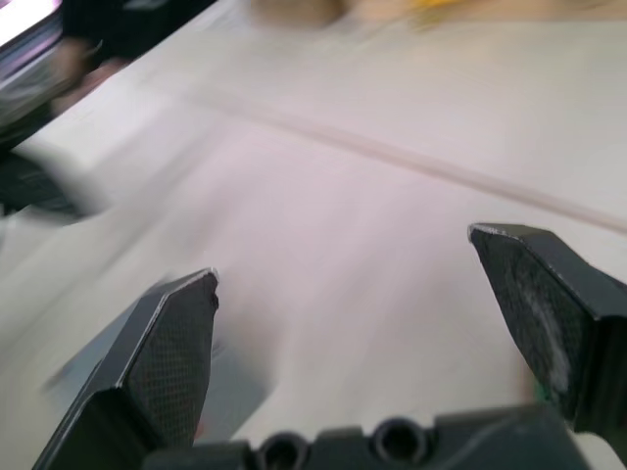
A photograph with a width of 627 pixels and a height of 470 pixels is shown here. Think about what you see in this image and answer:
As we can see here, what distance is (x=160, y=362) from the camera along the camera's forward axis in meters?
0.070

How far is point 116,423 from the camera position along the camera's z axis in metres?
0.063

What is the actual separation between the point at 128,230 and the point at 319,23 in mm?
324

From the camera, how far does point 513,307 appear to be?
0.083 metres

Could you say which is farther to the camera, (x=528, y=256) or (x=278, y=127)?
(x=278, y=127)

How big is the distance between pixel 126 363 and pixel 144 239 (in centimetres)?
21.9

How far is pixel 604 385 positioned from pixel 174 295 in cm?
8.0

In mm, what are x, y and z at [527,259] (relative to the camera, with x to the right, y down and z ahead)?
(42, 6, 75)

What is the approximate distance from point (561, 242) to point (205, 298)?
0.079 m

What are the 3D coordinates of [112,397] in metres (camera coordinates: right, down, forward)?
(-0.032, 0.027, 0.061)

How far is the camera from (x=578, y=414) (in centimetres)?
6.5

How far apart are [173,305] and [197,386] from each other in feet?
0.059

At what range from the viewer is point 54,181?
0.701 feet

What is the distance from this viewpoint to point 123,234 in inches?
10.72

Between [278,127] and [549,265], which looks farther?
[278,127]

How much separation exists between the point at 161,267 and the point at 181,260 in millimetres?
14

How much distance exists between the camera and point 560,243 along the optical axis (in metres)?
0.074

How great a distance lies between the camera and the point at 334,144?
0.940ft

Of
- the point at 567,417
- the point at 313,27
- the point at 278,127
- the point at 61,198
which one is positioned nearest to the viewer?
the point at 567,417

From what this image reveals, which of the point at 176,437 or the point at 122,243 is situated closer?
the point at 176,437

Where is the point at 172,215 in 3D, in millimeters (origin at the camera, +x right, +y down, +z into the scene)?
(-101, -11, 275)

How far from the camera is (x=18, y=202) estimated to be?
0.675 feet

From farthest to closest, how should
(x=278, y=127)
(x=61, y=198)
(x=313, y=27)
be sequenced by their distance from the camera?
1. (x=313, y=27)
2. (x=278, y=127)
3. (x=61, y=198)
